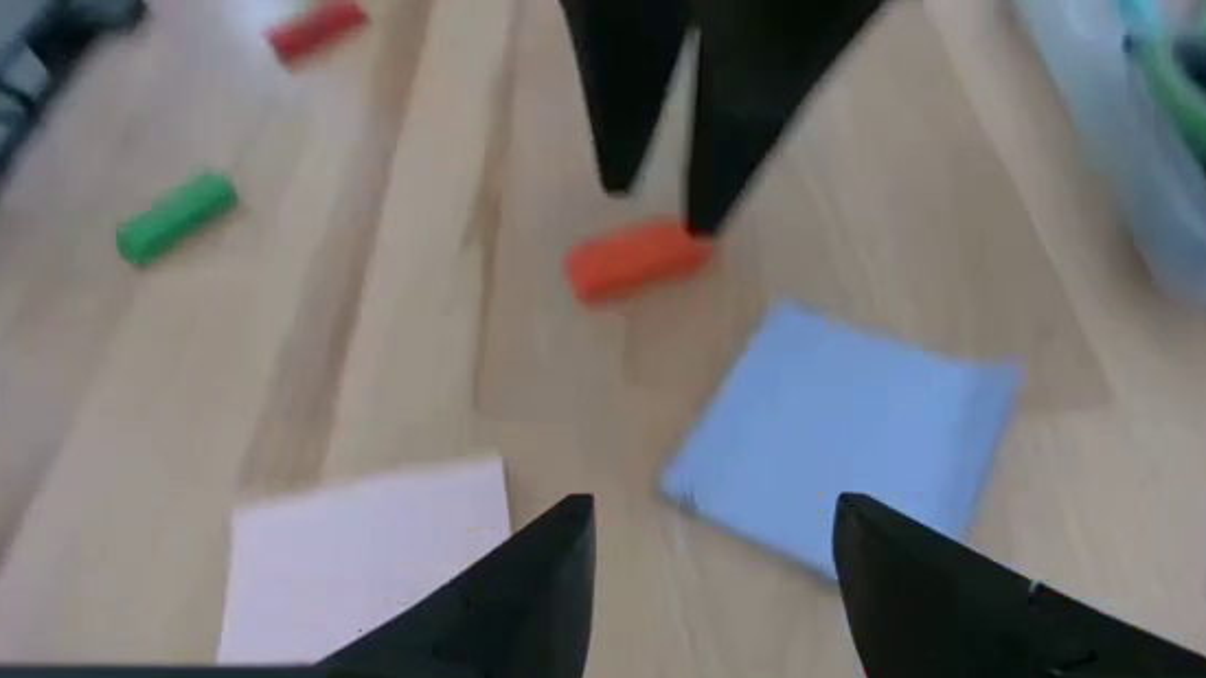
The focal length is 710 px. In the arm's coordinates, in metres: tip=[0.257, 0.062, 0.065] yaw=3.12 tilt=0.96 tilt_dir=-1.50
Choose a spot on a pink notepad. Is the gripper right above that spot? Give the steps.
Pink notepad: pixel (347, 549)
Going straight down, the gripper lands at: (729, 651)
Error right in the picture ≈ -0.099 m
Error up in the picture ≈ 0.026 m
Picture right, in the arm's axes = (cos(yaw), sin(yaw)) = (cos(3.12), sin(3.12)) = (-1.000, 0.022)
Picture up, in the arm's axes = (-sin(yaw), cos(yaw)) = (-0.022, -1.000)
Move = error right × picture right + error up × picture up = -0.099 × (-1.000, 0.022) + 0.026 × (-0.022, -1.000) = (0.098, -0.028) m
Target = tip + move = (0.257, 0.062) + (0.098, -0.028) = (0.355, 0.034) m
Distance to move = √(0.098² + (-0.028)²) = 0.102 m
Lined up (within 0.02 m)? 0.102 ≥ 0.02, so no
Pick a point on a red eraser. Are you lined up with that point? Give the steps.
Red eraser: pixel (645, 253)
Going straight down, the gripper lands at: (729, 651)
Error right in the picture ≈ -0.020 m
Error up in the picture ≈ 0.130 m
Picture right, in the arm's axes = (cos(yaw), sin(yaw)) = (cos(3.12), sin(3.12)) = (-1.000, 0.022)
Picture up, in the arm's axes = (-sin(yaw), cos(yaw)) = (-0.022, -1.000)
Move = error right × picture right + error up × picture up = -0.020 × (-1.000, 0.022) + 0.130 × (-0.022, -1.000) = (0.017, -0.130) m
Target = tip + move = (0.257, 0.062) + (0.017, -0.130) = (0.274, -0.068) m
Distance to move = √(0.017² + (-0.130)²) = 0.131 m
Lined up (within 0.02 m)? 0.131 ≥ 0.02, so no
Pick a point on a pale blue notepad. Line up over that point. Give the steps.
Pale blue notepad: pixel (845, 413)
Going straight down, the gripper lands at: (729, 651)
Error right in the picture ≈ 0.038 m
Error up in the picture ≈ 0.064 m
Picture right, in the arm's axes = (cos(yaw), sin(yaw)) = (cos(3.12), sin(3.12)) = (-1.000, 0.022)
Picture up, in the arm's axes = (-sin(yaw), cos(yaw)) = (-0.022, -1.000)
Move = error right × picture right + error up × picture up = 0.038 × (-1.000, 0.022) + 0.064 × (-0.022, -1.000) = (-0.039, -0.063) m
Target = tip + move = (0.257, 0.062) + (-0.039, -0.063) = (0.218, -0.001) m
Distance to move = √((-0.039)² + (-0.063)²) = 0.074 m
Already lined up (within 0.02 m)? 0.074 ≥ 0.02, so no
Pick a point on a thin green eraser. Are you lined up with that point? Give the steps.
Thin green eraser: pixel (200, 198)
Going straight down, the gripper lands at: (729, 651)
Error right in the picture ≈ -0.200 m
Error up in the picture ≈ 0.179 m
Picture right, in the arm's axes = (cos(yaw), sin(yaw)) = (cos(3.12), sin(3.12)) = (-1.000, 0.022)
Picture up, in the arm's axes = (-sin(yaw), cos(yaw)) = (-0.022, -1.000)
Move = error right × picture right + error up × picture up = -0.200 × (-1.000, 0.022) + 0.179 × (-0.022, -1.000) = (0.196, -0.183) m
Target = tip + move = (0.257, 0.062) + (0.196, -0.183) = (0.453, -0.121) m
Distance to move = √(0.196² + (-0.183)²) = 0.268 m
Lined up (within 0.02 m)? 0.268 ≥ 0.02, so no
